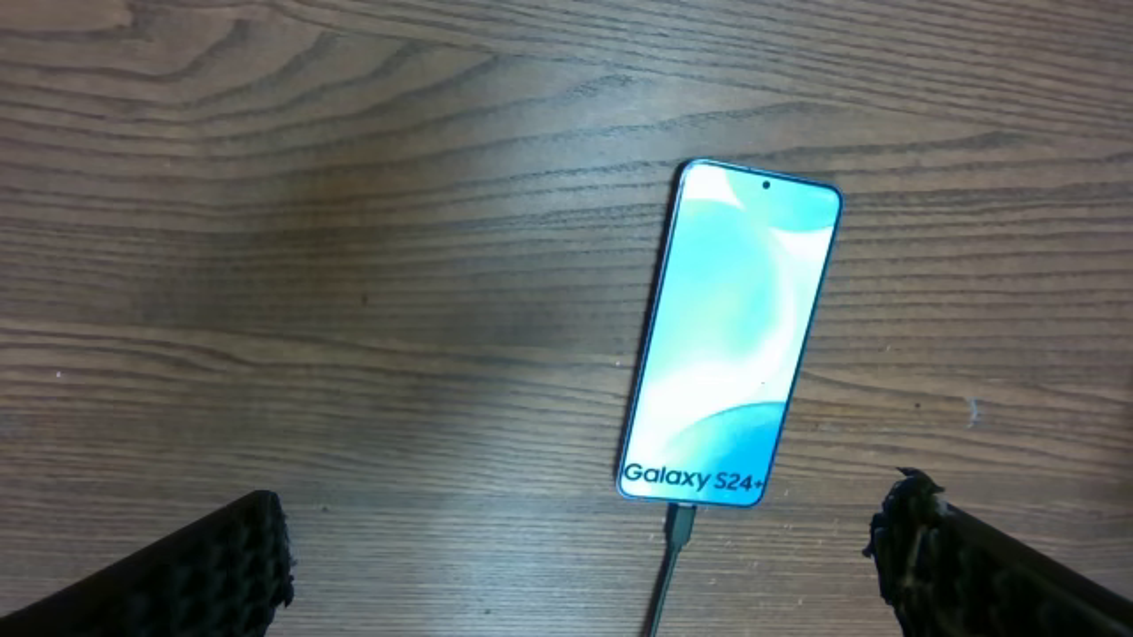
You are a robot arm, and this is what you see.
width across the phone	0.075 m.
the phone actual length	0.157 m.
